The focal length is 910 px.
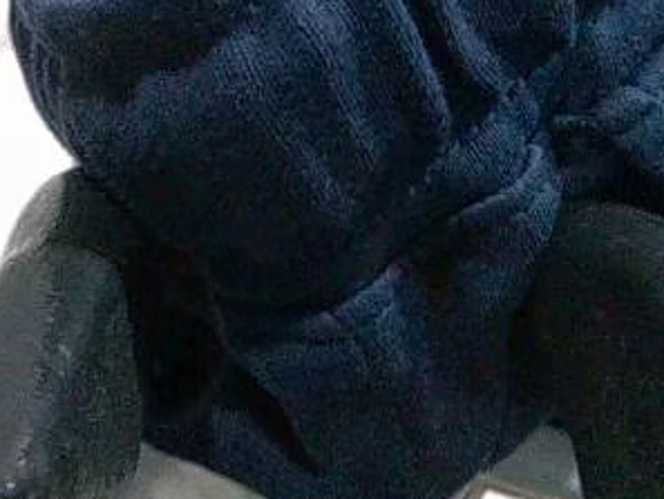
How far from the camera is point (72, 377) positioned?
6.9 cm

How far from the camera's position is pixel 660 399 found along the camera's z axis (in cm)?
7.4

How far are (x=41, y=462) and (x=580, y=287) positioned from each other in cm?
5.1

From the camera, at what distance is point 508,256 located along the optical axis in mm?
90

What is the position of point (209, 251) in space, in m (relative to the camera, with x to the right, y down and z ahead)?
(-0.011, 0.000, 0.083)

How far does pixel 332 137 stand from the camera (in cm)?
8.3

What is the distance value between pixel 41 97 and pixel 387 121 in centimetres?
3.3

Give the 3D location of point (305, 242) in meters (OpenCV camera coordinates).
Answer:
(-0.003, -0.001, 0.087)

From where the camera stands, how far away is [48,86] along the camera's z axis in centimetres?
8.1

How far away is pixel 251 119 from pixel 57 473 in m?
0.034

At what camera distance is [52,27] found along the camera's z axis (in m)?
0.073

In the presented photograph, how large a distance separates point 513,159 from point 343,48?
0.021m

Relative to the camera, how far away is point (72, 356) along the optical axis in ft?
0.232

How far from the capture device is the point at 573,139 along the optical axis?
8.9 cm

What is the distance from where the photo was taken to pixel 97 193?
83 mm

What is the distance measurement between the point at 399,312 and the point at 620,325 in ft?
0.076

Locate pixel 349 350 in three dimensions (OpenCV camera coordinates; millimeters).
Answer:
(2, 10, 94)
